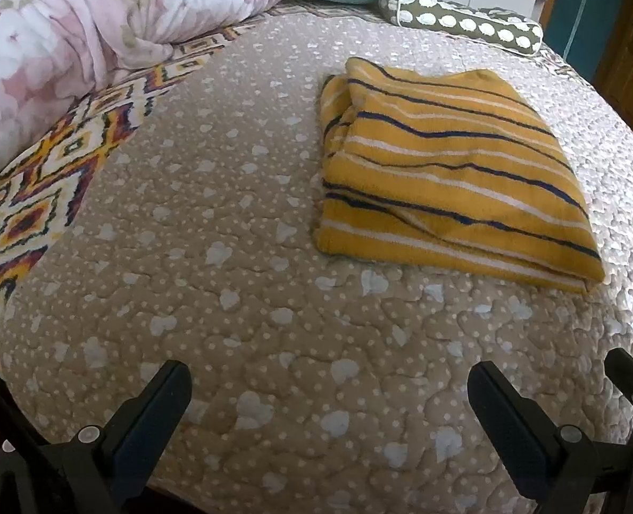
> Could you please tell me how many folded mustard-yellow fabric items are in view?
There is one folded mustard-yellow fabric item.
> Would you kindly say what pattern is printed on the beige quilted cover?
The beige quilted cover is printed with pale hearts and small dots.
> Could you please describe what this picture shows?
A folded yellow striped cloth lies on a quilted bed cover, with floral and zigzag-patterned fabrics at the upper left, a green and white patterned item at the back, and dark gripper fingers in the foreground.
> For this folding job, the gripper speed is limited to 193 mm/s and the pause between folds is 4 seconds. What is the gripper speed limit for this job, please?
The gripper speed limit is 193 mm/s.
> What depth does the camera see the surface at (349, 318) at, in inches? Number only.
6.9
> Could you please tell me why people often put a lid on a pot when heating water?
A lid helps keep the heat in, so the water boils sooner.
